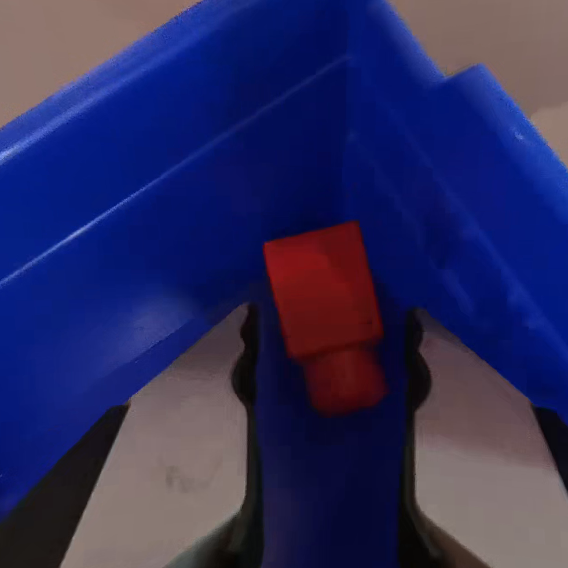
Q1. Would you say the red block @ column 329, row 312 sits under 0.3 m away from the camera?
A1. Yes.

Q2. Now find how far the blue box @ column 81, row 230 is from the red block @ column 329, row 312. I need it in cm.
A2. Around 6.8 cm.

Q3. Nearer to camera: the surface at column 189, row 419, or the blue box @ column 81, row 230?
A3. The surface at column 189, row 419, I think.

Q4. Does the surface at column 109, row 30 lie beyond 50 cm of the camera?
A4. No.

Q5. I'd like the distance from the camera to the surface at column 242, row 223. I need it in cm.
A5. Maybe 14.3 cm.

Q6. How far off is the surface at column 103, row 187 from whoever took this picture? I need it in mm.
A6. The depth is 106 mm.

